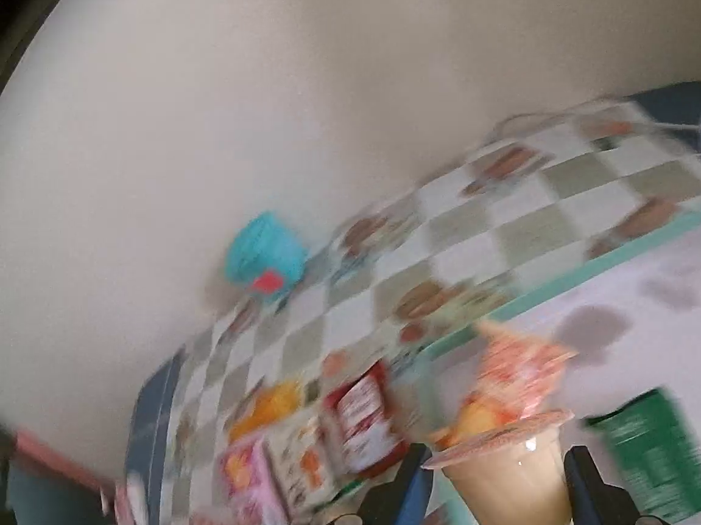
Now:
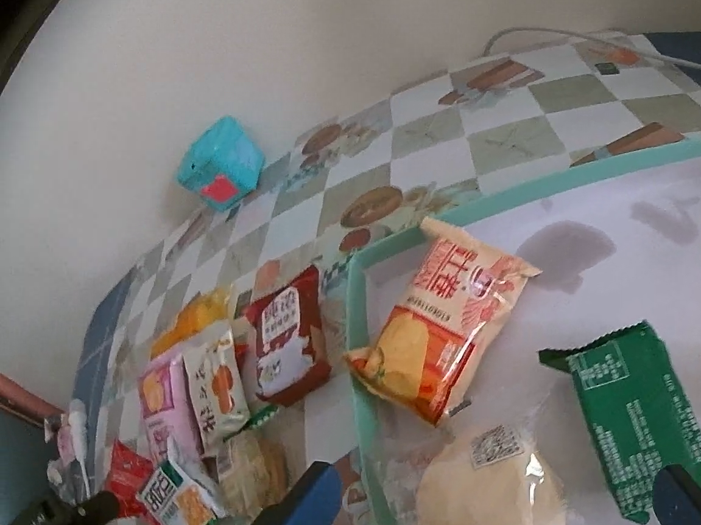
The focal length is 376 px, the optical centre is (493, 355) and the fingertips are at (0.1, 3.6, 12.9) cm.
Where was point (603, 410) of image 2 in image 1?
[632, 457]
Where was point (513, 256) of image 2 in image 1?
[553, 343]
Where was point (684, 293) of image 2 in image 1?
[691, 353]
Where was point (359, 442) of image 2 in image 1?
[445, 501]
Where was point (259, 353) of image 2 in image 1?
[343, 435]
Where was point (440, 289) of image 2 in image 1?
[501, 379]
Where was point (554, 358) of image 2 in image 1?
[593, 422]
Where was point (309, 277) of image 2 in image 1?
[378, 369]
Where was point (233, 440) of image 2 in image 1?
[326, 510]
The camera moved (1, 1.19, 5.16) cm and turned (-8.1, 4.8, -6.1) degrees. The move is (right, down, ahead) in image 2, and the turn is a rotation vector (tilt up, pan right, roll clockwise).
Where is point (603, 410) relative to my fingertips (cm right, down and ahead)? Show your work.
In image 1: (632, 457)
Lens distortion: too large to triangulate
Estimated depth ~ 13.5 cm
Right of the camera ~ 4.1 cm
Down from the camera ~ 2.1 cm
Offset = (right, down, depth) - fingertips = (4.1, 2.1, 13.5) - (0.1, 3.6, 12.9) = (4.0, -1.5, 0.6) cm
Between the fingers? maybe
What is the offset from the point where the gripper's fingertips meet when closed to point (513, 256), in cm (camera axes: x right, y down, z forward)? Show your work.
In image 1: (553, 343)
Lens distortion: too large to triangulate
Estimated depth ~ 18.8 cm
Right of the camera = (x - centre x) * depth / focal length = (513 - 493) * 18.8 / 376 = 1.0 cm
Down from the camera = (y - centre y) * depth / focal length = (256 - 355) * 18.8 / 376 = -5.0 cm
Offset = (right, down, depth) - fingertips = (1.0, -5.0, 18.8) - (0.1, 3.6, 12.9) = (0.9, -8.6, 5.9) cm
Between the fingers? no
